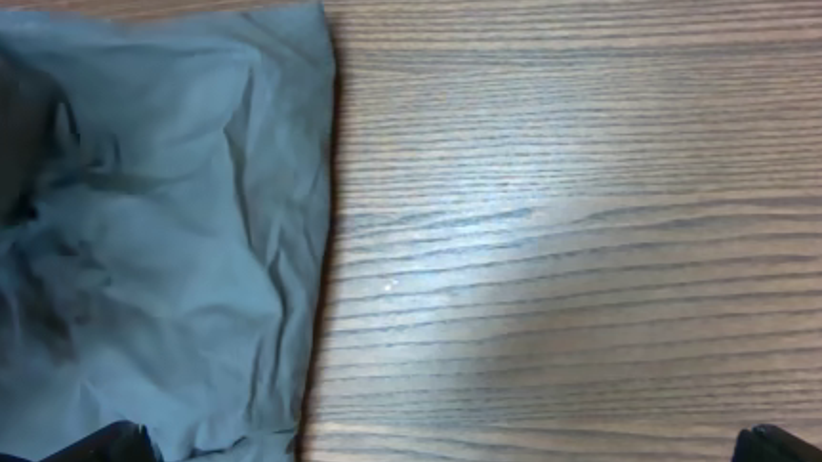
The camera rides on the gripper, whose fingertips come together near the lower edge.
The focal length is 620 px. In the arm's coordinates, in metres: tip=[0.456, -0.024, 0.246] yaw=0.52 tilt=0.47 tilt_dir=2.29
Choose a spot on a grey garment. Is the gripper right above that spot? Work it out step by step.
Grey garment: pixel (138, 296)
Spot straight below the gripper: (486, 305)
Offset right in the image ~ -0.173 m
Offset up in the image ~ 0.006 m
Image right, in the arm's axes = (cos(yaw), sin(yaw)) = (cos(0.52), sin(0.52)) = (0.868, 0.497)
Image up, in the arm's axes = (-sin(yaw), cos(yaw)) = (-0.497, 0.868)
Move = offset right * image right + offset up * image up = -0.173 * (0.868, 0.497) + 0.006 * (-0.497, 0.868) = (-0.153, -0.081) m
Target = tip + move = (0.456, -0.024) + (-0.153, -0.081) = (0.303, -0.105) m
Distance to move = sqrt((-0.153)**2 + (-0.081)**2) = 0.173 m
Lined up (within 0.02 m)? 0.173 >= 0.02, so no
